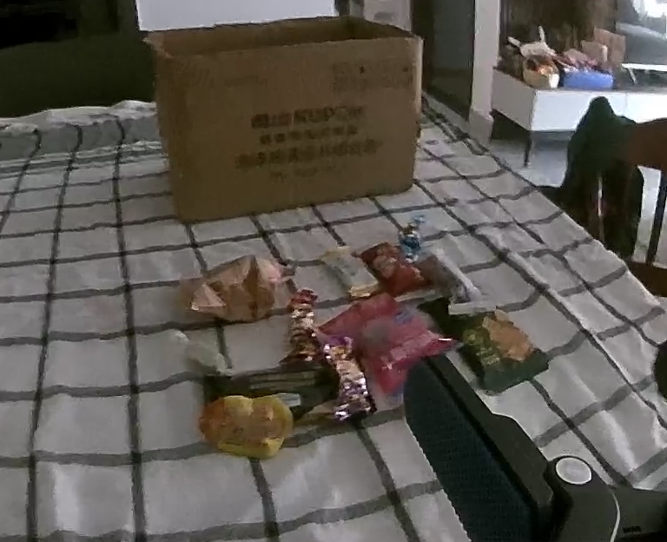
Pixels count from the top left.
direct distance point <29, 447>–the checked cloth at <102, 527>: 6.9 cm
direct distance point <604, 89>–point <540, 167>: 53.0 cm
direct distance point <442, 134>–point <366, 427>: 47.3 cm
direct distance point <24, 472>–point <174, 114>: 28.6 cm
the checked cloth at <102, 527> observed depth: 21.4 cm
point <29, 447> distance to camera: 24.4 cm
